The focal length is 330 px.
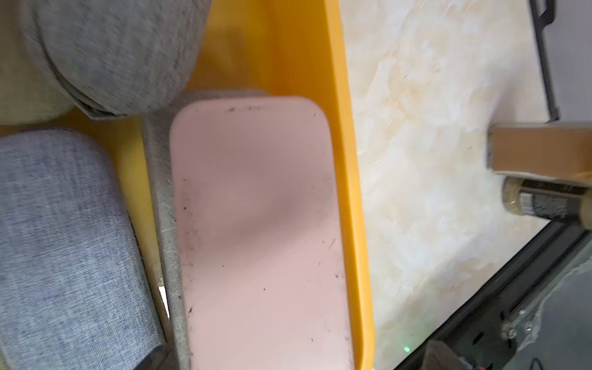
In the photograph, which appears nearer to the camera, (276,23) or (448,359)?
(448,359)

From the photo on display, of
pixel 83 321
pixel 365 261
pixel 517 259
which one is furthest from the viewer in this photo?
pixel 517 259

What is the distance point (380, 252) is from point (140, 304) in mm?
187

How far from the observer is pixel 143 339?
0.16 metres

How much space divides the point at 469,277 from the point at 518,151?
0.12m

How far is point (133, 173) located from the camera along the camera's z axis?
0.18 metres

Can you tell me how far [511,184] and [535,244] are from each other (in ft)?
0.30

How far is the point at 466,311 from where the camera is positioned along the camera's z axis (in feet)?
1.08

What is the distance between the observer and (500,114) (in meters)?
0.32

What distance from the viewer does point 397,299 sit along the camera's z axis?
0.949 feet

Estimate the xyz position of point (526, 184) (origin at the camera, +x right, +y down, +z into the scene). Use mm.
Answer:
(218, -1, 311)

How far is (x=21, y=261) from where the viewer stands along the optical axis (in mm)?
134

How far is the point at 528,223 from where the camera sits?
0.36m

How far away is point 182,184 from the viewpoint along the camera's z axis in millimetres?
134

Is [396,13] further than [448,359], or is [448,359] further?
[396,13]

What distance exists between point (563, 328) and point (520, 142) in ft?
0.84

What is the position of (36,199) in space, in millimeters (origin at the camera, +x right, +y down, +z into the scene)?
(-108, 6, 134)

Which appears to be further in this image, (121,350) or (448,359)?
(121,350)

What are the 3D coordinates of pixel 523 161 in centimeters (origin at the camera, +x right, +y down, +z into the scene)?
(20.0, -1.9, 28.8)

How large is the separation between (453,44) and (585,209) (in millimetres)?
166

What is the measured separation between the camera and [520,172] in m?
0.29

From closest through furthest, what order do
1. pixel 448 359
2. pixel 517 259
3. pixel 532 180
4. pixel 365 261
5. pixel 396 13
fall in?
pixel 448 359
pixel 365 261
pixel 396 13
pixel 532 180
pixel 517 259

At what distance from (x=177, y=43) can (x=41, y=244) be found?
0.10 m
